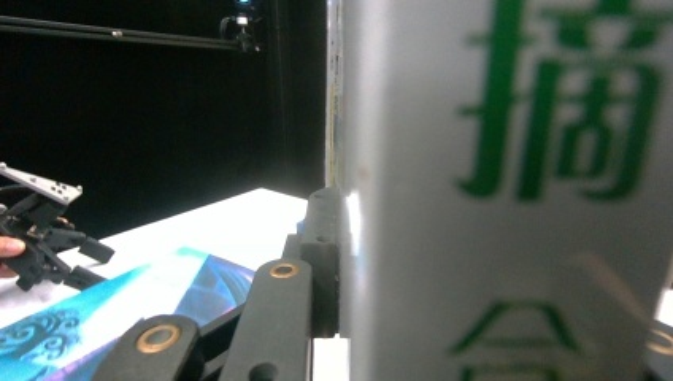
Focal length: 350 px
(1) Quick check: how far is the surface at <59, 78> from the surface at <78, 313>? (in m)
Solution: About 1.093 meters
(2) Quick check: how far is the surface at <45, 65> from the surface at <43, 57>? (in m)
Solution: About 0.023 meters
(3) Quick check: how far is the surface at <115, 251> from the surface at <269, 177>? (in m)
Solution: About 1.307 meters
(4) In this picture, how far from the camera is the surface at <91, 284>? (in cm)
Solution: About 39.8 centimeters
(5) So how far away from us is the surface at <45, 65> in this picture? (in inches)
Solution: About 40.9 inches
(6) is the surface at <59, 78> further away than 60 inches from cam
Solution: No
